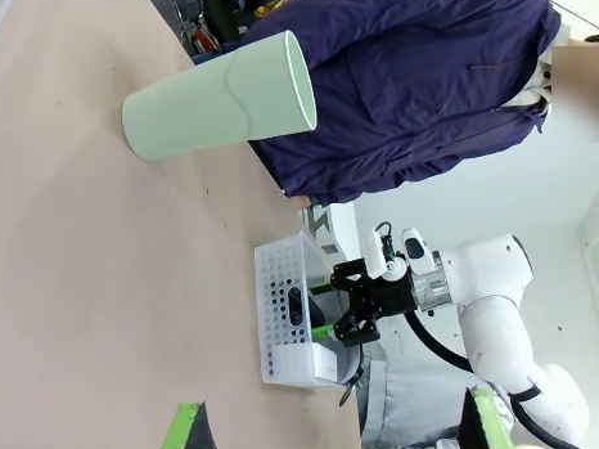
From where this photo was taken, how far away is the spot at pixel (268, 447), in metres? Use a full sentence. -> The distance between the lens and the spot at pixel (268, 447) is 0.558 metres.
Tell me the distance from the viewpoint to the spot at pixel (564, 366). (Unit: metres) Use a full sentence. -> The z-distance from the camera to the spot at pixel (564, 366) is 2.944 metres.
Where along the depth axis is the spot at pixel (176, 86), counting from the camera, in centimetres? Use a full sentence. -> Relative to the camera, the spot at pixel (176, 86) sits at a depth of 37.6 centimetres.
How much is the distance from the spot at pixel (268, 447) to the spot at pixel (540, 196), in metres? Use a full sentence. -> In the real scene, the spot at pixel (268, 447) and the spot at pixel (540, 196) are separated by 3.221 metres, point to point.
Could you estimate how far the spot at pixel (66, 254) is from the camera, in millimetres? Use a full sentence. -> Measured from the camera, the spot at pixel (66, 254) is 293 millimetres away.
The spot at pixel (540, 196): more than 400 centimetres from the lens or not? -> Nope.
